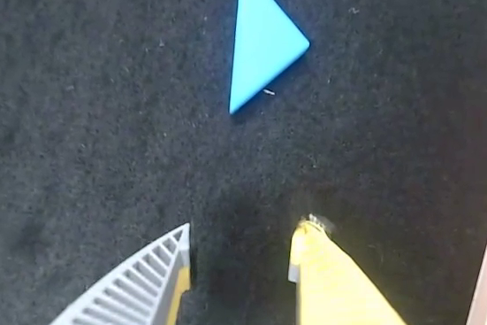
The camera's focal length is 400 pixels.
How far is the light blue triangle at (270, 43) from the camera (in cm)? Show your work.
Physical span ≈ 2.5 cm
Edges: (234, 41), (308, 47)
Span in pixels = √((308 - 234)² + (47 - 41)²) = 74 px
Distance = focal length × physical span / span in pixels = 400 × 2.5 / 74 = 13.5 cm
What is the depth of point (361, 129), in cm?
14.2
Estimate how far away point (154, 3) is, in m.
0.145
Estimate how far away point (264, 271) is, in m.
0.143
